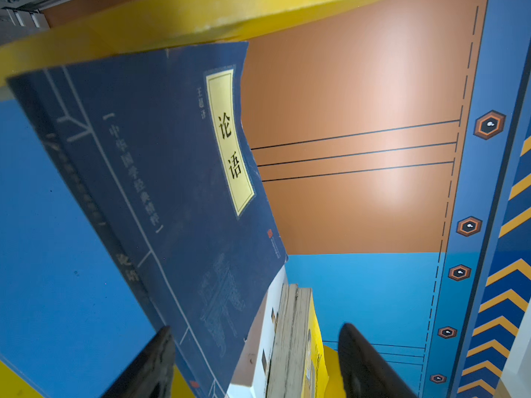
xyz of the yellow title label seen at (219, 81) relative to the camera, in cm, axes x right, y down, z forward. -2.4, -6.5, 15.1
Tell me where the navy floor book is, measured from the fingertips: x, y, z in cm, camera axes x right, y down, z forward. -4.7, -7.9, 0.3
